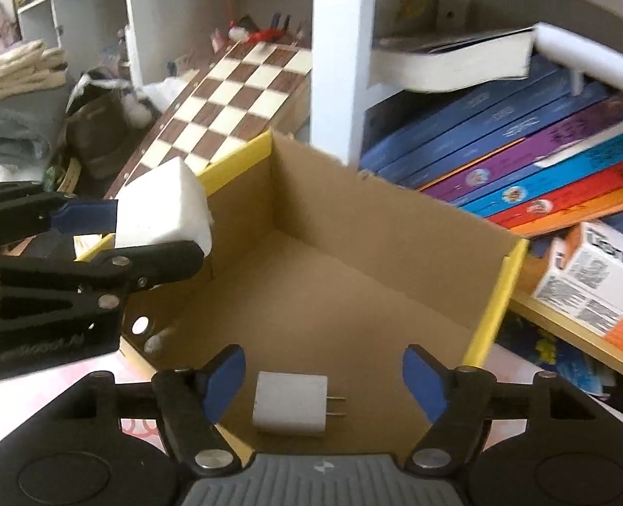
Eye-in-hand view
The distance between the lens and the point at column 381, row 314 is 32.8 cm.
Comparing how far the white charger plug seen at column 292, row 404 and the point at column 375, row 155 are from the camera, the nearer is the white charger plug seen at column 292, row 404.
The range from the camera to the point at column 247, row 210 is 34.6 cm.
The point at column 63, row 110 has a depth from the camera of 35.2 cm.
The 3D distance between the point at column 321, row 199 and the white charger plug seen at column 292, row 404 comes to 17.8 cm.
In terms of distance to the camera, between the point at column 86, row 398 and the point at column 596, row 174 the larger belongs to the point at column 596, row 174.
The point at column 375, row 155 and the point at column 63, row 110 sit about 38.1 cm from each other.
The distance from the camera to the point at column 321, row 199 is 33.0 cm.
